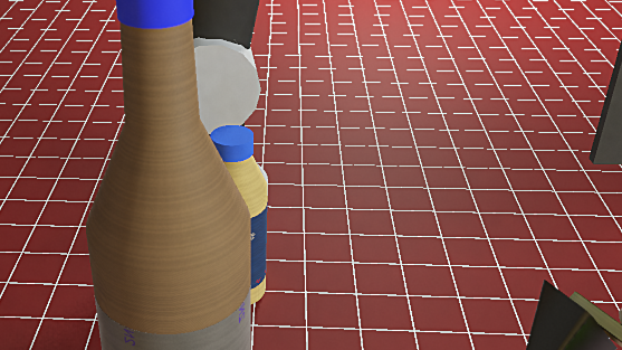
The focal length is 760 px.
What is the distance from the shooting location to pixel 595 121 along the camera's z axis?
86.9 cm

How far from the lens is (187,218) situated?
31.7 cm

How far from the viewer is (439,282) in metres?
0.62

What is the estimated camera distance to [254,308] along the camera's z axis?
1.894 feet

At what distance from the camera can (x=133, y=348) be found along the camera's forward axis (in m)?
0.34

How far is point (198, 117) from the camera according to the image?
32.0 centimetres

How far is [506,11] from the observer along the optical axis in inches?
45.94

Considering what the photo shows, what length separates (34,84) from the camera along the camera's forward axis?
0.90 m
